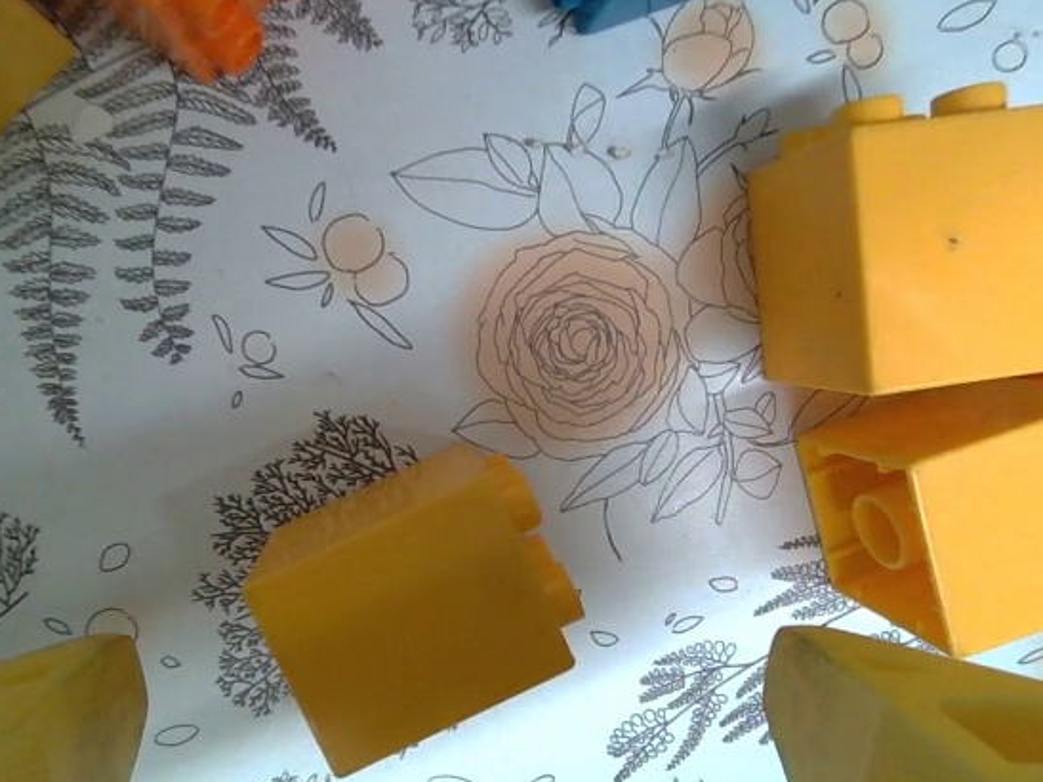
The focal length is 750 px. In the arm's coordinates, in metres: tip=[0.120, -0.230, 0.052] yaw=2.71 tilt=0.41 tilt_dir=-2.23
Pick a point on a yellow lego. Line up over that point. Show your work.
Yellow lego: at (410, 605)
Going straight down, the gripper lands at: (449, 649)
Error right in the picture ≈ -0.005 m
Error up in the picture ≈ 0.006 m
Picture right, in the arm's axes = (cos(yaw), sin(yaw)) = (cos(2.71), sin(2.71)) = (-0.908, 0.418)
Picture up, in the arm's axes = (-sin(yaw), cos(yaw)) = (-0.418, -0.908)
Move = error right · picture right + error up · picture up = -0.005 · (-0.908, 0.418) + 0.006 · (-0.418, -0.908) = (0.002, -0.008) m
New position = tip + move = (0.120, -0.230) + (0.002, -0.008) = (0.122, -0.238) m
Distance to move = √(0.002² + (-0.008)²) = 0.008 m
Lined up to begin with (within 0.02 m)? 0.008 < 0.02, so yes
